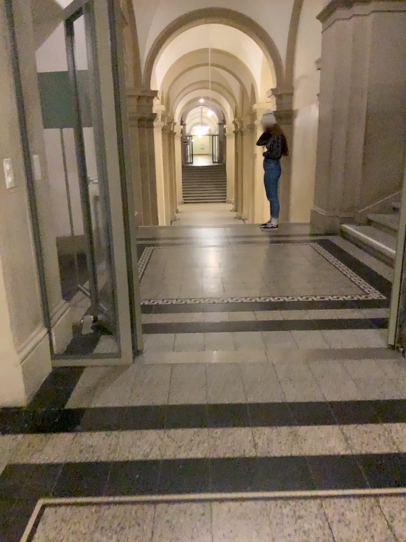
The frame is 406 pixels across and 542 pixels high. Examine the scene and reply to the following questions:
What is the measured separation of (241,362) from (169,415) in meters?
0.68

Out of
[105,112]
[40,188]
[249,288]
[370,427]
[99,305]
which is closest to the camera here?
[370,427]

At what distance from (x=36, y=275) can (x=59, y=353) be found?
0.58m

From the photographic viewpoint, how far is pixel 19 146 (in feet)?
7.35

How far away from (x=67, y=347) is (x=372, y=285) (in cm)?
271

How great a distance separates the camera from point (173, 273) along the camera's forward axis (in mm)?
4543

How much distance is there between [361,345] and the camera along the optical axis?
2895mm

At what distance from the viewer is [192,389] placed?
239 centimetres

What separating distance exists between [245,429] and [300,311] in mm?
1616

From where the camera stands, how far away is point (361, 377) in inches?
97.5

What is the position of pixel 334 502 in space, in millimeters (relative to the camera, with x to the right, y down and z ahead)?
(478, 857, 1619)

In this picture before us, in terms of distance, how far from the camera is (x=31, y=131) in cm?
246

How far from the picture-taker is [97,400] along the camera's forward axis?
7.55 feet

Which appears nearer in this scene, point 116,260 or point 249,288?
point 116,260

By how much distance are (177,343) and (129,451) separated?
1.10 meters

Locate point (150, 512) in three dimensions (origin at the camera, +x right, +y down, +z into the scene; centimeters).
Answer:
(-18, 88, 159)

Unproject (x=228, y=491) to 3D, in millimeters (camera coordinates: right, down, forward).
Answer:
(99, 853, 1687)

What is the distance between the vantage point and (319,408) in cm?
219

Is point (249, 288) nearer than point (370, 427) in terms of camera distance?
No

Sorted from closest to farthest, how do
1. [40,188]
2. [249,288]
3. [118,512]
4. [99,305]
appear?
1. [118,512]
2. [40,188]
3. [99,305]
4. [249,288]

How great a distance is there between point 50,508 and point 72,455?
0.29 meters

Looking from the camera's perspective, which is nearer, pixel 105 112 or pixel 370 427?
pixel 370 427

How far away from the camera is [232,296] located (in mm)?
3859
